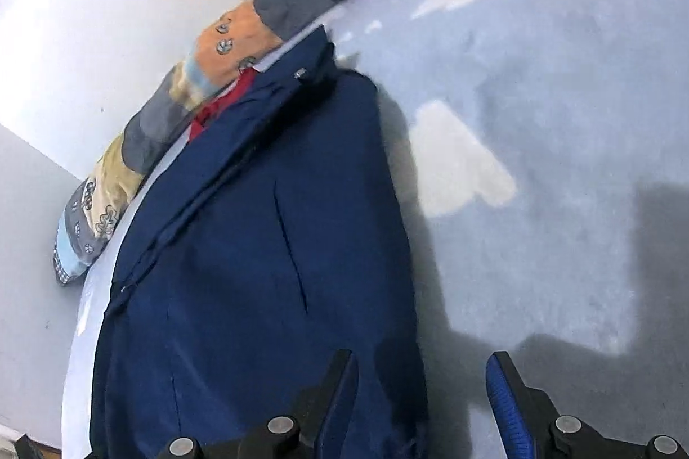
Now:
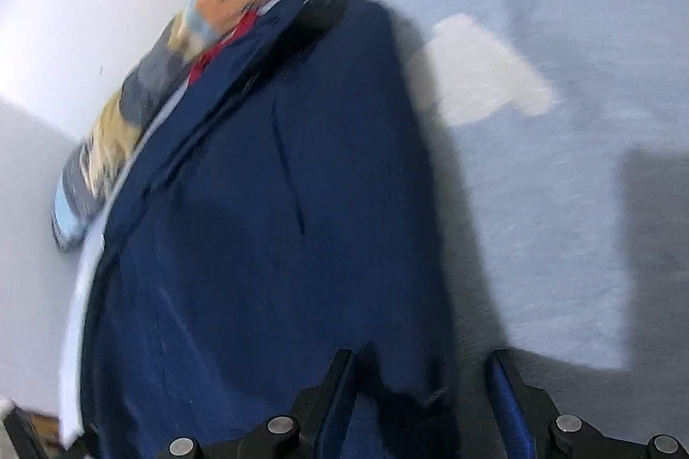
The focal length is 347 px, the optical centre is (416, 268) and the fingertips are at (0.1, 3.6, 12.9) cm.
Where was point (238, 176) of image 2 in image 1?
[243, 246]
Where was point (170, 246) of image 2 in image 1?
[178, 295]
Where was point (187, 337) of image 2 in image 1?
[195, 376]
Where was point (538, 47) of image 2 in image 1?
[506, 136]
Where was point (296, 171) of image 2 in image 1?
[295, 244]
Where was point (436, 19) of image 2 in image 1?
[418, 103]
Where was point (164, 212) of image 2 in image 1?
[173, 268]
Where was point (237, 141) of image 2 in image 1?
[241, 211]
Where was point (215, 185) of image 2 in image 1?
[220, 248]
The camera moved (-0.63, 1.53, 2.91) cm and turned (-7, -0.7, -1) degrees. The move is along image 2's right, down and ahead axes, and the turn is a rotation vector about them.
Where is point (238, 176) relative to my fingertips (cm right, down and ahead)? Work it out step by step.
Same point in image 1: (243, 246)
Lens distortion: too large to triangulate
Estimated depth ~ 20.1 cm
Right of the camera ~ -11.7 cm
Down from the camera ~ -6.1 cm
From the fingertips = (right, down, depth) - fingertips = (-11.7, -6.1, 20.1) - (0.1, 3.6, 12.9) = (-11.8, -9.7, 7.2) cm
Would the fingertips close on that exact spot? no
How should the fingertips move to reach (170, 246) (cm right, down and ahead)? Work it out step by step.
Same point in image 1: (178, 295)
Lens distortion: too large to triangulate
Estimated depth ~ 21.6 cm
Right of the camera ~ -18.8 cm
Down from the camera ~ -1.7 cm
From the fingertips = (right, down, depth) - fingertips = (-18.8, -1.7, 21.6) - (0.1, 3.6, 12.9) = (-18.9, -5.3, 8.7) cm
Would the fingertips close on that exact spot? no
